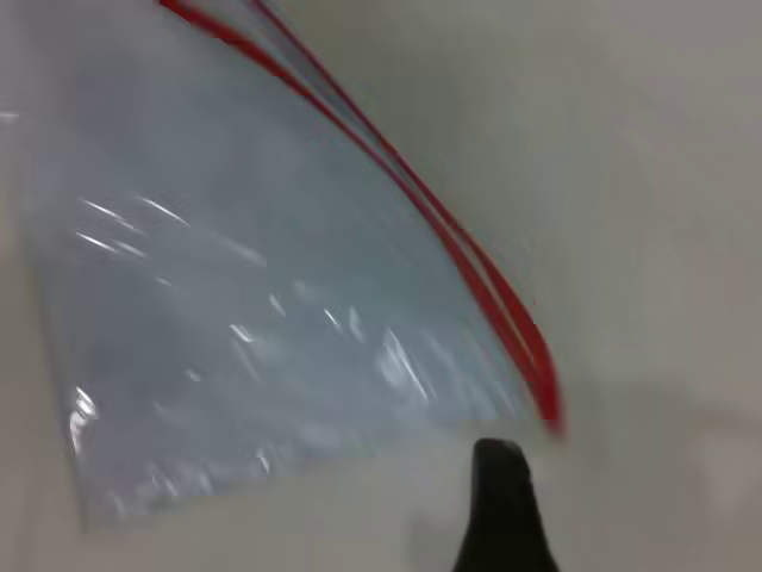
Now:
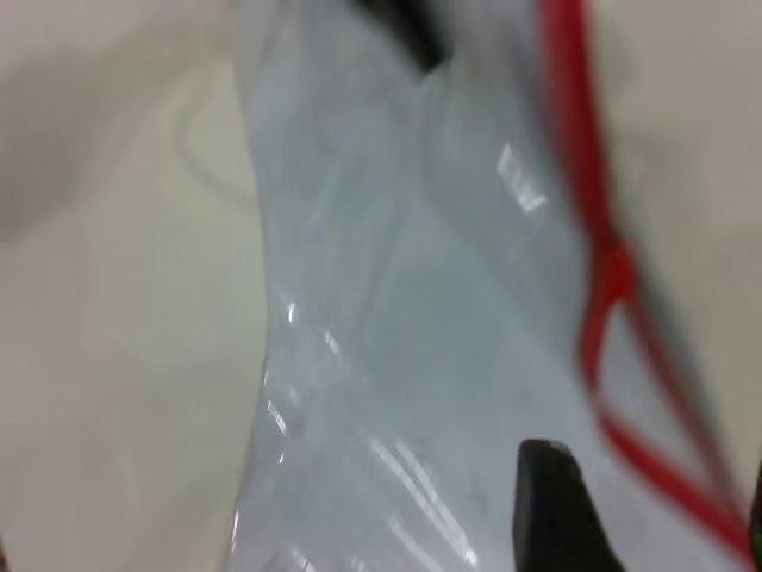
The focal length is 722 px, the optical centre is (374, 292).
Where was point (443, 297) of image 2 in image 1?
[156, 91]
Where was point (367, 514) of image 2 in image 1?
[138, 280]
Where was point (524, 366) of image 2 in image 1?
[236, 129]
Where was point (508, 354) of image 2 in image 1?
[222, 123]
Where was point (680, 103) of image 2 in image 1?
out of view
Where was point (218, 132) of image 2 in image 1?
out of view
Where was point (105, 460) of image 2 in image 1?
out of view
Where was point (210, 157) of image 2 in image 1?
out of view
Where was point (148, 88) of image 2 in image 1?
out of view
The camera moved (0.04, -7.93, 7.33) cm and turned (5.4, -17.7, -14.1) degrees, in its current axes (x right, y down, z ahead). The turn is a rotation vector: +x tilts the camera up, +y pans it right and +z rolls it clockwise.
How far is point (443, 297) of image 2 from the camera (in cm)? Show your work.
Match in image 1: (156, 91)
Lens distortion: small
With the camera's turn undone = (156, 91) rotated by (-5.4, 17.7, 14.1) degrees = (429, 150)
Shift in y = 150 - 297 = -147 px
Pixels from centre = 150 - 292 = -142 px
Depth = (focal length * move down - pixels from centre * move ahead) / shift = (722 * (-7.93) - (-142) * 7.33) / (-147) = (-5725.46 - (-1040.86)) / (-147) = -4684.6 / (-147) = 31.9 cm
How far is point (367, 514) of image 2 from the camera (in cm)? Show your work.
Match in image 1: (138, 280)
Lens distortion: small
With the camera's turn undone = (138, 280) rotated by (-5.4, 17.7, 14.1) degrees = (368, 319)
Shift in y = 319 - 514 = -195 px
Pixels from centre = 319 - 292 = 27 px
Depth = (focal length * move down - pixels from centre * move ahead) / shift = (722 * (-7.93) - 27 * 7.33) / (-195) = (-5725.46 - 197.91) / (-195) = -5923.37 / (-195) = 30.4 cm
